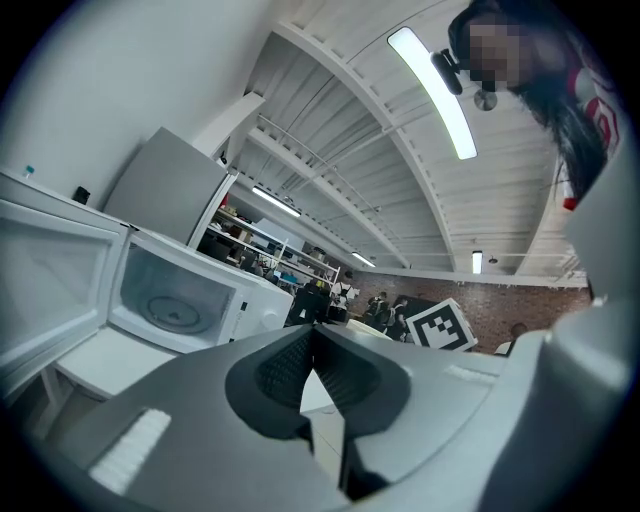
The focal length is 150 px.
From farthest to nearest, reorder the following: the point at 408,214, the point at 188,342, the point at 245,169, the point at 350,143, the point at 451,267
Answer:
the point at 451,267 → the point at 245,169 → the point at 408,214 → the point at 350,143 → the point at 188,342

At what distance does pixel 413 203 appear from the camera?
228.8 centimetres

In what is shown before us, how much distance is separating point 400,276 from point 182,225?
4.778 meters

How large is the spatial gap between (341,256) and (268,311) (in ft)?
14.126

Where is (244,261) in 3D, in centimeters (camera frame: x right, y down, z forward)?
(-133.5, 14.3, 260.5)

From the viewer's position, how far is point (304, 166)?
7.581ft

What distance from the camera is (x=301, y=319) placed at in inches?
106.29

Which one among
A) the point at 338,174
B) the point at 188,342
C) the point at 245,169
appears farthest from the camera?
the point at 245,169

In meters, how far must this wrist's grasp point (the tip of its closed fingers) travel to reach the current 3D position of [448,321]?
0.144

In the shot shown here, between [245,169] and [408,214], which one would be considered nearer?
[408,214]

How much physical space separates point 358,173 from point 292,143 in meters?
1.126

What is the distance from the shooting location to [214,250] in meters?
2.548

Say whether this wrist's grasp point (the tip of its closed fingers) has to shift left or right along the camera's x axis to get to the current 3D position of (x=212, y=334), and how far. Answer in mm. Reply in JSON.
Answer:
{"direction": "left", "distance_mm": 319}

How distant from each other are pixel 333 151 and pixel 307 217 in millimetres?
2259

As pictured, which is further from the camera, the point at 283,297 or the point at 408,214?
the point at 408,214

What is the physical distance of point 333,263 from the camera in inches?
187.28

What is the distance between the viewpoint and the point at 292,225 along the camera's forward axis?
13.648 ft

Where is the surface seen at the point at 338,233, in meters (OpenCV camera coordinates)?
(0.622, -0.605, 4.466)

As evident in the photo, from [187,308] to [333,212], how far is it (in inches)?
134.50

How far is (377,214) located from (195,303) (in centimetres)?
316.7

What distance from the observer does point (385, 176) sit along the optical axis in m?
2.029

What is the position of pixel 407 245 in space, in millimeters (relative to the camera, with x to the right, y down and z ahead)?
(2376, -217, 3662)

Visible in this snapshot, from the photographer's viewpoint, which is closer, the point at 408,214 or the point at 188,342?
the point at 188,342

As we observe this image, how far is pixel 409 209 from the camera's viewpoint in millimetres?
2467

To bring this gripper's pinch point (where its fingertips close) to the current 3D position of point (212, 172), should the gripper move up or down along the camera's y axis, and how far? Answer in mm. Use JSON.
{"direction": "up", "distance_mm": 497}

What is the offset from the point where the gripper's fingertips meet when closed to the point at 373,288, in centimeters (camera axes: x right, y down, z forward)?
(168.4, 100.5, 426.1)

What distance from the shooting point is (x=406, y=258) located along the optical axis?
408.8cm
